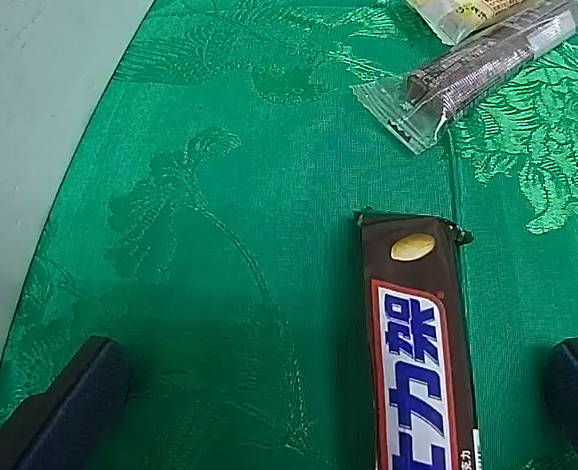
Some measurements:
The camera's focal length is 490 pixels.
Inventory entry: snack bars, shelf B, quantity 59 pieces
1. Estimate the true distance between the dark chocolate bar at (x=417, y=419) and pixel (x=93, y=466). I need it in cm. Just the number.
7.6
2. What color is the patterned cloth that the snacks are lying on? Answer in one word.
Green
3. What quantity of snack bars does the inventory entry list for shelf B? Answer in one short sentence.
The entry lists 59 pieces.
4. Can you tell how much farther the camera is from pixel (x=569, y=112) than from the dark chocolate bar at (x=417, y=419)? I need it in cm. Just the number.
6.4
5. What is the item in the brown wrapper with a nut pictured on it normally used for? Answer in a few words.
Eating as a snack
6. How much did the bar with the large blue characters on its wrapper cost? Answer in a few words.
Can't tell from the photo
